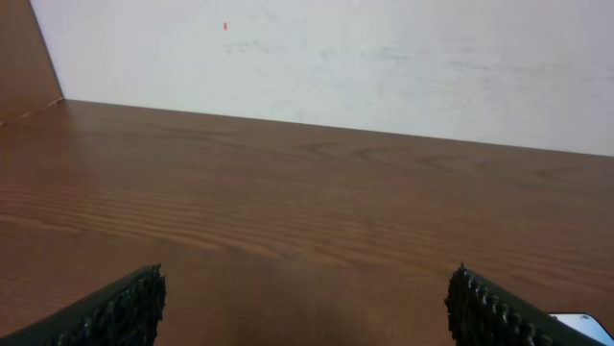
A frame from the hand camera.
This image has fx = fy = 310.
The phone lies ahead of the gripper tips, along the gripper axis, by 11.3cm.
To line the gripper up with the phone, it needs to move 23.7cm right.
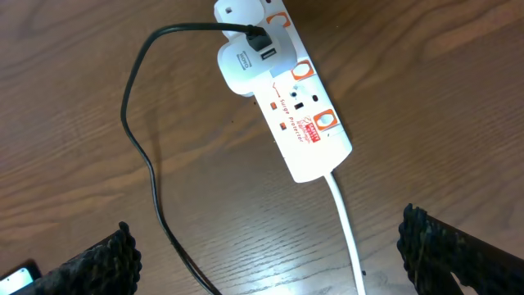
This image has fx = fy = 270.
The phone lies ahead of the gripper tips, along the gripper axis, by 16.6cm.
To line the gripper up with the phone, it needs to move 30.1cm left.
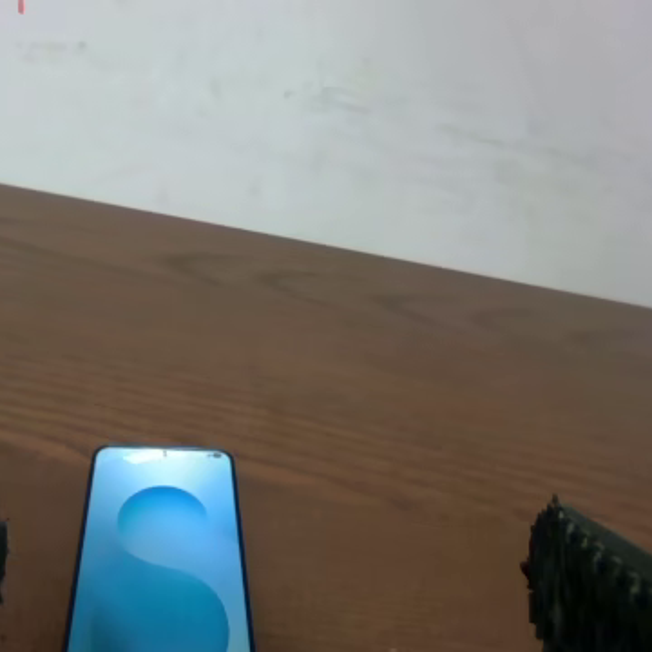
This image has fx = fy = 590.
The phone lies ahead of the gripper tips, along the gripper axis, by 11.1cm.
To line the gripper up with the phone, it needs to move 4.8cm left.
